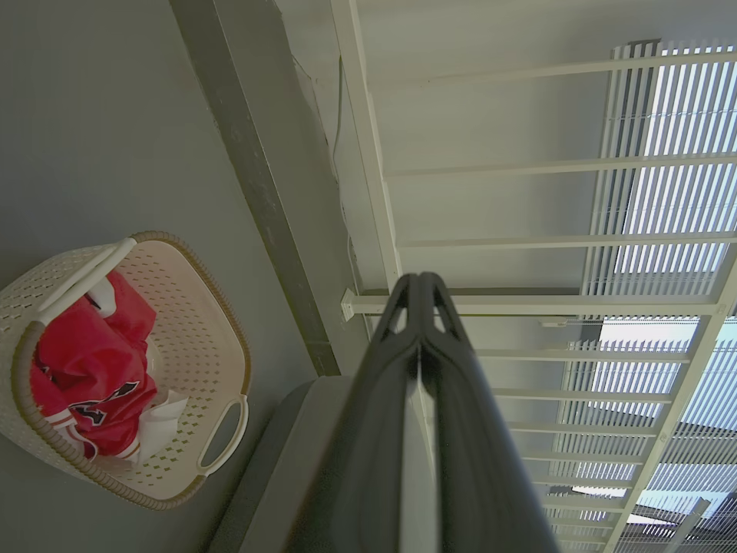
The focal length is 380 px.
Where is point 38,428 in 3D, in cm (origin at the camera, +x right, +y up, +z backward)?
(-26.9, -12.4, -31.9)

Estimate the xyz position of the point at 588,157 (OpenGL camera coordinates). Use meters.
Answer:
(0.593, 0.323, -0.936)

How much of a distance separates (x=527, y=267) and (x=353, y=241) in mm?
567

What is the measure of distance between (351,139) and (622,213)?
73.6 cm

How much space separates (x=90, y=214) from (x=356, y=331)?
0.867 meters

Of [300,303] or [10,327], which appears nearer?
[10,327]

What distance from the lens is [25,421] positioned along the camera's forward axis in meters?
0.316

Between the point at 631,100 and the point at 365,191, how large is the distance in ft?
2.317

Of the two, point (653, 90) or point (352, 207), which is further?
point (352, 207)

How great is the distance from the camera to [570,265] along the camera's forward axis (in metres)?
1.109

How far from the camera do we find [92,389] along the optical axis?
0.391 m

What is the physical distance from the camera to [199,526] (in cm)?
66.1

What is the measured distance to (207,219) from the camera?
69.8 centimetres

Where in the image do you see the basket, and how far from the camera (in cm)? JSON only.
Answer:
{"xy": [199, 329], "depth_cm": 56.0}

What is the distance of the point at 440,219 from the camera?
116.8cm

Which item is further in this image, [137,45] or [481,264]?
[481,264]

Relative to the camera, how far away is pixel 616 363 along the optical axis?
3.566 ft

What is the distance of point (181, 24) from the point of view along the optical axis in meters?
0.619
